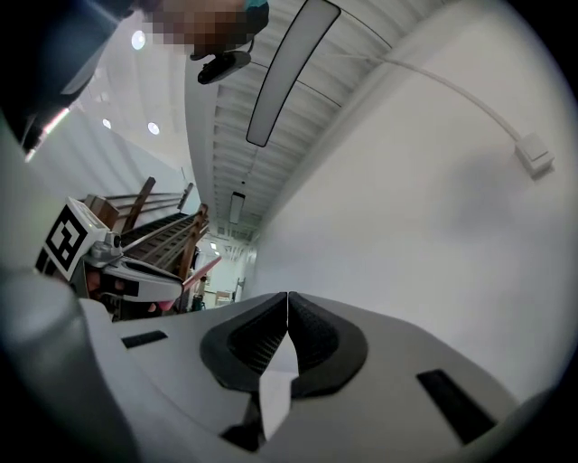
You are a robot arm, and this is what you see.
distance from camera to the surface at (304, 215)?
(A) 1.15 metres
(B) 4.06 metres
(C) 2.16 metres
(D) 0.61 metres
(A)

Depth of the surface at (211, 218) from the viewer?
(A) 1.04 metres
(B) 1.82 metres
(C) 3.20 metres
(C)

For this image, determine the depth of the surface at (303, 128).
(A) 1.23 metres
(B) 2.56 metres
(A)

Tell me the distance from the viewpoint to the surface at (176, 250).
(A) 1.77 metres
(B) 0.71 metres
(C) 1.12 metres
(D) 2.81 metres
(A)

